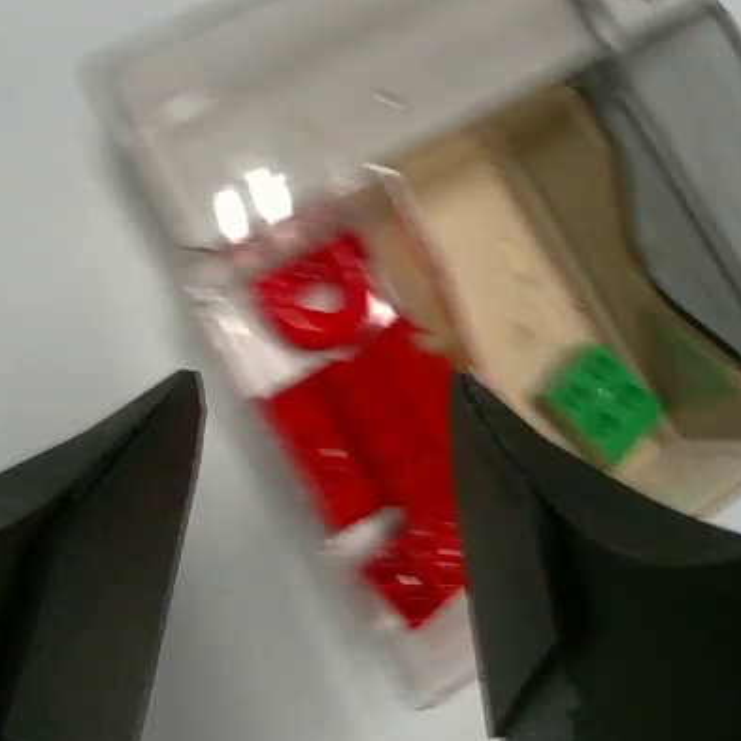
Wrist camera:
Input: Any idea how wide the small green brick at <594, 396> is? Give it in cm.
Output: 4.3 cm
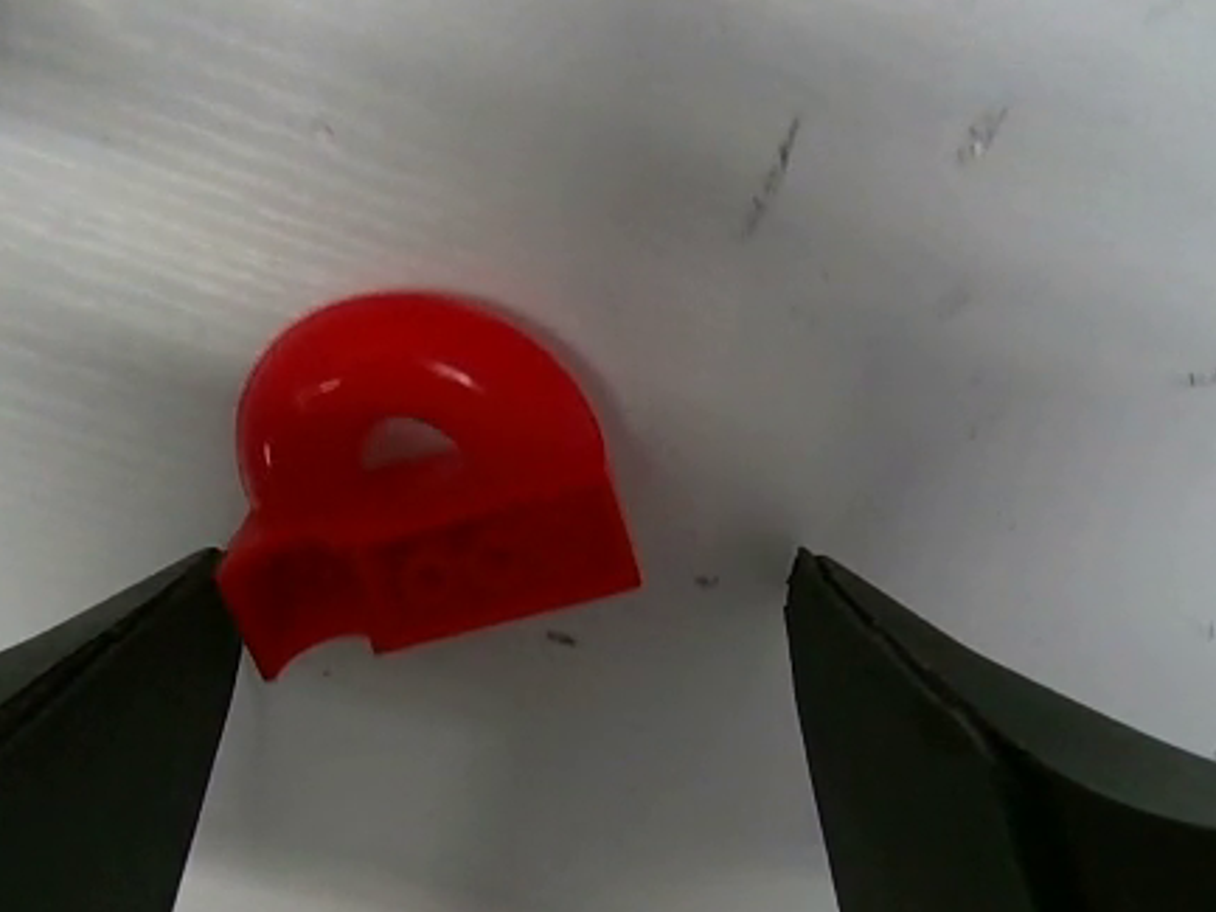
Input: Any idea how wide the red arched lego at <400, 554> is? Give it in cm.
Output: 4.4 cm
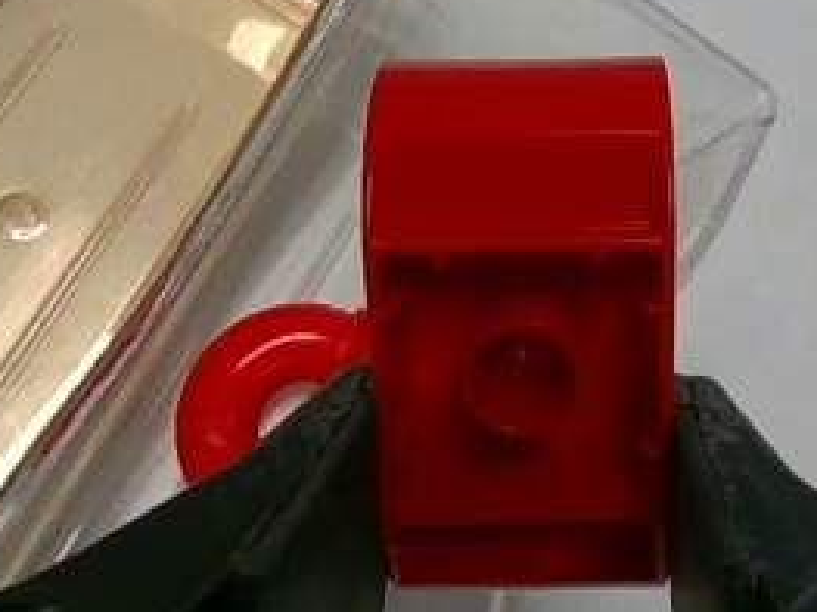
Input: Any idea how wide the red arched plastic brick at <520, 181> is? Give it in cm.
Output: 3.2 cm
